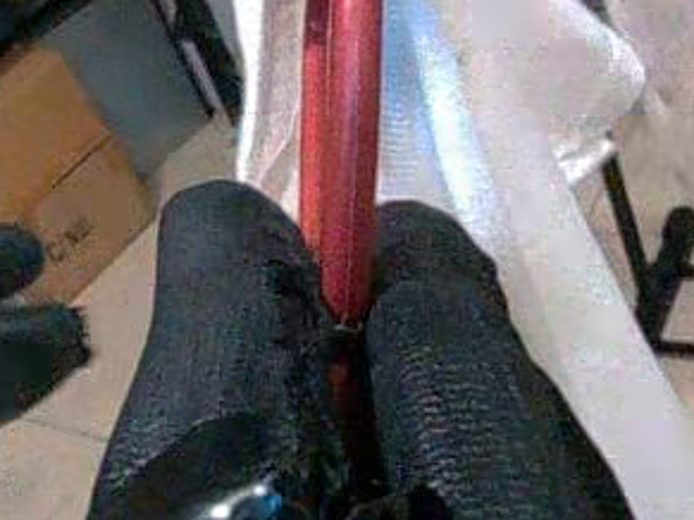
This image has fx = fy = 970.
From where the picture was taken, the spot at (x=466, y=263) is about 0.083m away.
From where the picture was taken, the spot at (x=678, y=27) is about 0.876m away.
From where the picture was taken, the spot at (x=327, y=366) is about 0.071m away.
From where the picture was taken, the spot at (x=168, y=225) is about 0.088m away.
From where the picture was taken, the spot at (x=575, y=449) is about 0.067m away.
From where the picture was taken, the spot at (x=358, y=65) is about 0.080m away.
